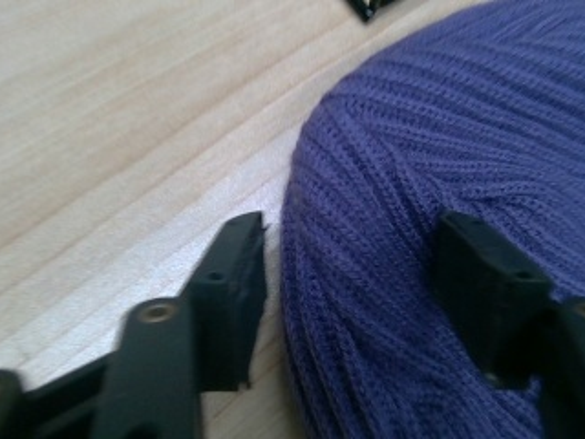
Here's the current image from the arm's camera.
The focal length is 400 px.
**What's the camera's distance to the point at [459, 163], in cm?**
I'd say 9.5 centimeters.

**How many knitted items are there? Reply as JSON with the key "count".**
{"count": 1}

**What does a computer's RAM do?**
Temporarily stores data in use

**What's the z-distance of the point at [37, 32] from the camera, in cm?**
The point at [37, 32] sits about 13.4 centimeters away.

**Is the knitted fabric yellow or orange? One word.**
Purple

**In terms of distance from the camera, does the purple beanie near [509, 138] exceed the point at [393, 22]?**
No.

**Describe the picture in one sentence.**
A purple ribbed knit item, likely a beanie, lies on a light wooden surface between the black jaws of a gripper.

**Find the distance between the point at [251, 139] and the camera. (in cm)**
It's 12.9 centimeters away.

